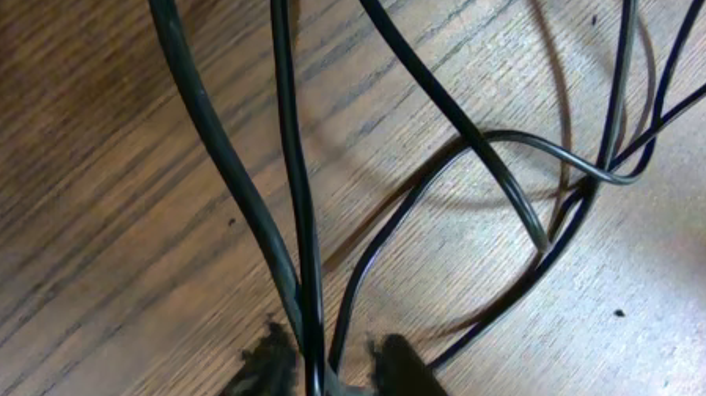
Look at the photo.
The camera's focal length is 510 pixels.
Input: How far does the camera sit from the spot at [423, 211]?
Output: 15.1 centimetres
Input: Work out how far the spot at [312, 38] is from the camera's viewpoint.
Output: 11.8 centimetres
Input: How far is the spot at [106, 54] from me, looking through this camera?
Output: 9.8 centimetres
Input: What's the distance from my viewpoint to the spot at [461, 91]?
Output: 14.6 centimetres
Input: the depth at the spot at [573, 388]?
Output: 22.3 centimetres
